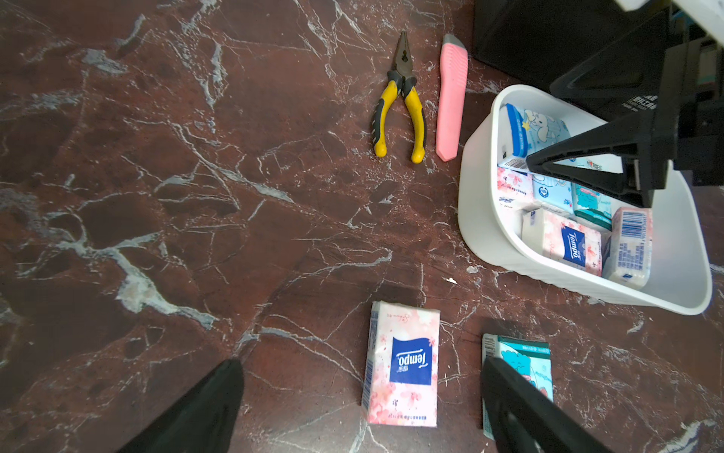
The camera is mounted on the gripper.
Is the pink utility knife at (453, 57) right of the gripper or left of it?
right

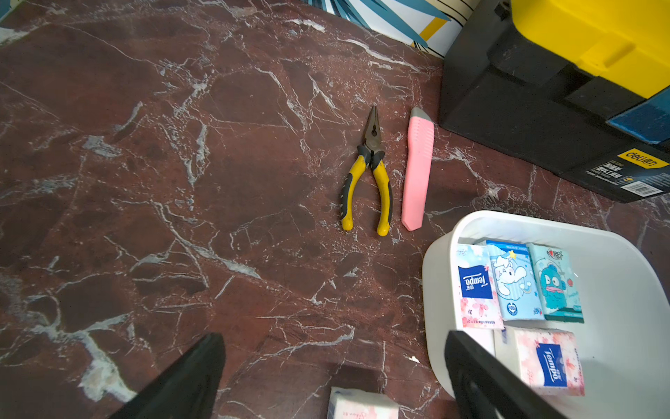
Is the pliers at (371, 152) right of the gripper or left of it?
right

